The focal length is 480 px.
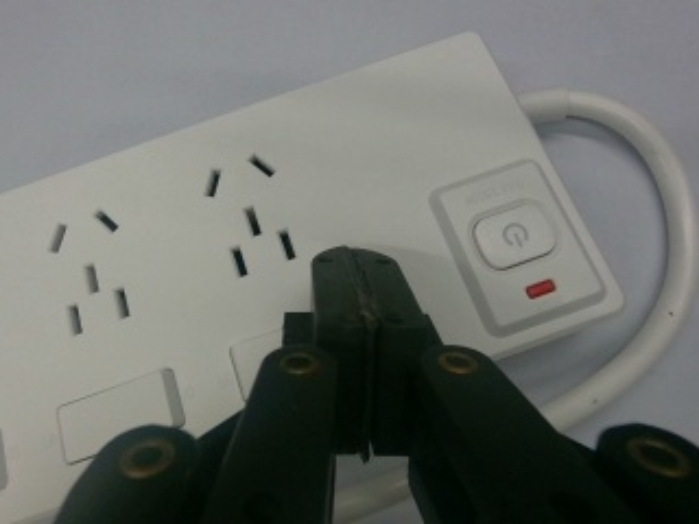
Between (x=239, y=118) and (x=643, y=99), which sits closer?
(x=239, y=118)

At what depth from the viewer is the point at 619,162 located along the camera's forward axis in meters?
0.149

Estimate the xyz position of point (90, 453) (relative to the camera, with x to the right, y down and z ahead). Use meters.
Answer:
(-0.060, 0.044, 0.104)

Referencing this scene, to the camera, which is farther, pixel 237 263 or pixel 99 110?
pixel 99 110

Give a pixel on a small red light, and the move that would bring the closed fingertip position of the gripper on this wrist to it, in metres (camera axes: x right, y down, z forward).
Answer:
[538,289], offset (0.044, 0.000, -0.001)

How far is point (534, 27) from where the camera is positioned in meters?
0.164

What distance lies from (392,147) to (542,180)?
0.123 ft

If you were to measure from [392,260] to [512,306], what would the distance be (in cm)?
2.9

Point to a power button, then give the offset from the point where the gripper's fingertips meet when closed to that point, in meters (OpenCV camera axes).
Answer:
(512, 232), offset (0.039, -0.013, 0.003)

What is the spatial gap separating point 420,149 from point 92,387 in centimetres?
10.0

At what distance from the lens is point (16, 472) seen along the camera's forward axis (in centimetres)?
10.4

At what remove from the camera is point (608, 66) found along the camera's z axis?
159 millimetres

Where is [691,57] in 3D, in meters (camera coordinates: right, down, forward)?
(0.108, -0.065, 0.160)

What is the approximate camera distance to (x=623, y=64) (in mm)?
159

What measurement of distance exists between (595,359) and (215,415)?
0.331 feet

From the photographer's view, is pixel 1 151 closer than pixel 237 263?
No

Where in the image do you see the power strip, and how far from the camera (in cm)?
(173, 252), 11.8 cm

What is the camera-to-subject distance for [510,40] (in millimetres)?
162

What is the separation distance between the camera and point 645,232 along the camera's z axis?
14.3cm

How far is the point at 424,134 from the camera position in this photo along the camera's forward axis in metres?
0.126
